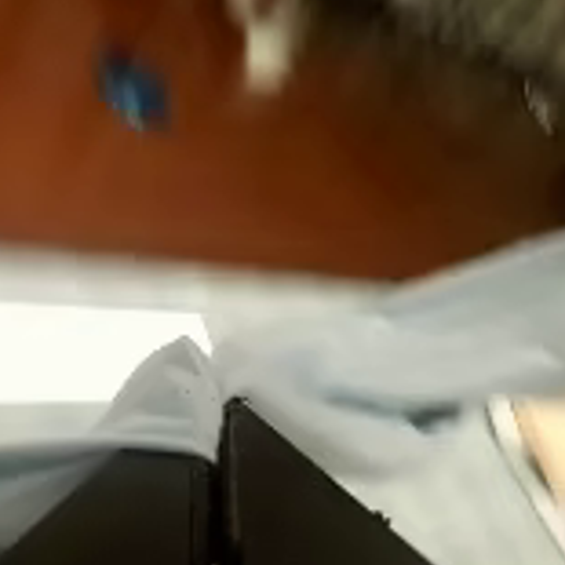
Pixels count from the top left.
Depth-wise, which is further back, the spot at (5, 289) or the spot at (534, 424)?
the spot at (534, 424)

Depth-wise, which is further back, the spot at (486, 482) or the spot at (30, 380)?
the spot at (486, 482)

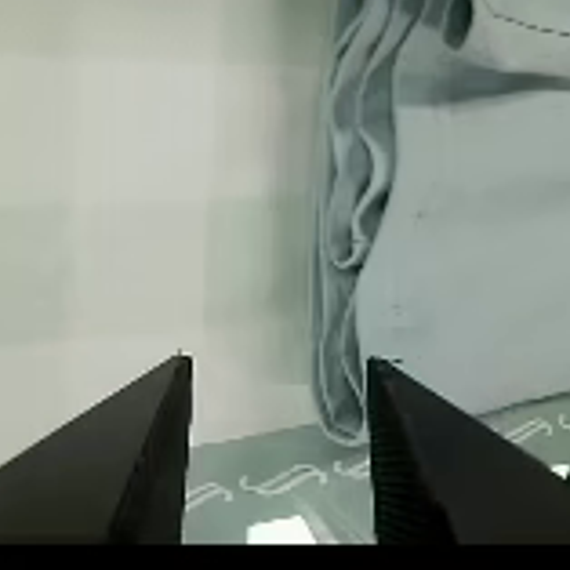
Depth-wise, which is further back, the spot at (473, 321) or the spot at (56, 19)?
the spot at (473, 321)

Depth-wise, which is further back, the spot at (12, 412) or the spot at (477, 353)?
the spot at (477, 353)

